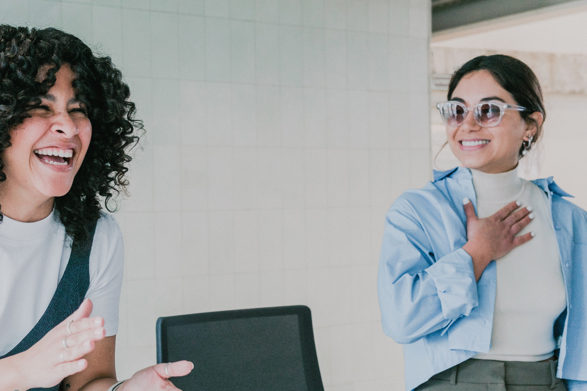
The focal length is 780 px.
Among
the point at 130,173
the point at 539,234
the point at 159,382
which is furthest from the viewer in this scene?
the point at 130,173

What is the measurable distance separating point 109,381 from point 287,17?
2563 mm

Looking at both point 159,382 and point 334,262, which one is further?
point 334,262

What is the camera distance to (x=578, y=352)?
189 cm

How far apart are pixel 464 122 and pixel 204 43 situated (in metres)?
1.86

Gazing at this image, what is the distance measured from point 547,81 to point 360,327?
14.4 feet

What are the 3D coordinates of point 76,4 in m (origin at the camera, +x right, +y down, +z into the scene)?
(-0.92, -0.81, 3.23)

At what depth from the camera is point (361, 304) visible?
4.01m

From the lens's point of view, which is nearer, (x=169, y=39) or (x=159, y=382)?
(x=159, y=382)

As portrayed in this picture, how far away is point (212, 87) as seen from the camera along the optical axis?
3596 millimetres

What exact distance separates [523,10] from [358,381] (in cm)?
267

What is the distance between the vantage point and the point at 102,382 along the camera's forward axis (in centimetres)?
160

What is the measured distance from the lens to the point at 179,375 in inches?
54.5

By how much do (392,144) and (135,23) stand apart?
152cm

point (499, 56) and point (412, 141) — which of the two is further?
point (412, 141)

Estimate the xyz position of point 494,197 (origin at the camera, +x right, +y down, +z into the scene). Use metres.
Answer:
(0.52, 0.00, 2.04)

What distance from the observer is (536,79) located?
2.13m

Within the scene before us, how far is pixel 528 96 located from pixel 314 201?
194 centimetres

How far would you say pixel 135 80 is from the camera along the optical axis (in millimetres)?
3388

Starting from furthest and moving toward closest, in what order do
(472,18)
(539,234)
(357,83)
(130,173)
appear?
(472,18) > (357,83) > (130,173) > (539,234)

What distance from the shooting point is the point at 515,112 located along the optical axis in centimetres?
202

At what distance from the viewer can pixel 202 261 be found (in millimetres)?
3567

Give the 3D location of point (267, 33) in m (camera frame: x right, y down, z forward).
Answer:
(-0.13, -0.78, 3.76)
